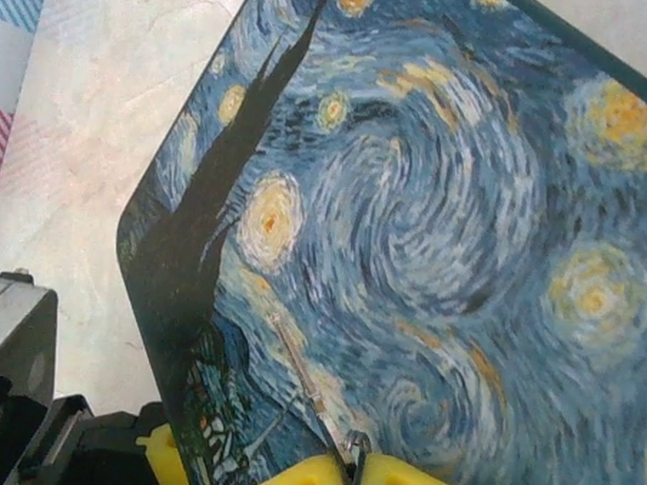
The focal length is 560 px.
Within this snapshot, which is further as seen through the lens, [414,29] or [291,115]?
[291,115]

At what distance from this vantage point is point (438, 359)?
9.6 centimetres

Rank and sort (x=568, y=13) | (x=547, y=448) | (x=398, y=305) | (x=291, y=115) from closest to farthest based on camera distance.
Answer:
(x=547, y=448) < (x=398, y=305) < (x=291, y=115) < (x=568, y=13)

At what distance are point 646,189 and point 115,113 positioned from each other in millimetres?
375

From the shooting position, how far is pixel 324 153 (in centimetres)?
12.5

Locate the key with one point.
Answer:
[352,452]

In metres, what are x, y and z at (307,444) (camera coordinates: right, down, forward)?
(-0.003, 0.042, 0.114)

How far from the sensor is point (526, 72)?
0.096 metres

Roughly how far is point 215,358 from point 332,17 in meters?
0.086

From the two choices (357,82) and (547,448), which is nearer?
(547,448)

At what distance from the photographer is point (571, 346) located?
78 mm

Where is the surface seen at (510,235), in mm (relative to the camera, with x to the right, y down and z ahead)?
(31, -1, 91)

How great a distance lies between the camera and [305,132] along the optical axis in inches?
5.17

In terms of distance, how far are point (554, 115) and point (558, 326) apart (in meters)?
0.035

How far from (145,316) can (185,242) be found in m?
0.029

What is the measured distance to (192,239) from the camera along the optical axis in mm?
157

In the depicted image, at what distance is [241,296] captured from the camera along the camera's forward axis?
13.7 cm

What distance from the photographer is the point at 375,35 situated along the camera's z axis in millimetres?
121
